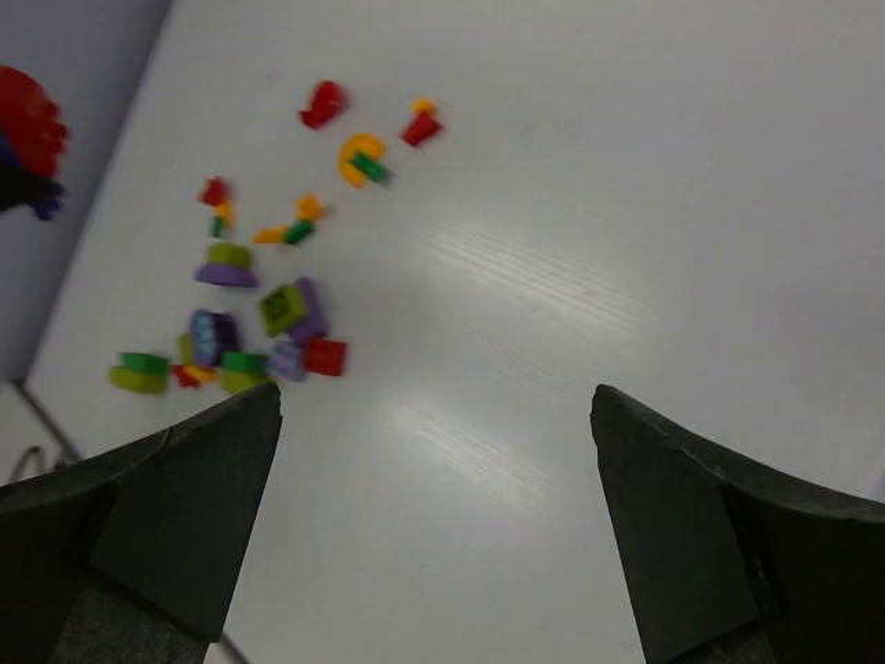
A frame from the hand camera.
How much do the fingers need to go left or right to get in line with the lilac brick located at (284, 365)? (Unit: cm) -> 15.6 cm to the left.
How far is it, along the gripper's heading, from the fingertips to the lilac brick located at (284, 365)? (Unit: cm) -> 21.8 cm from the fingertips.
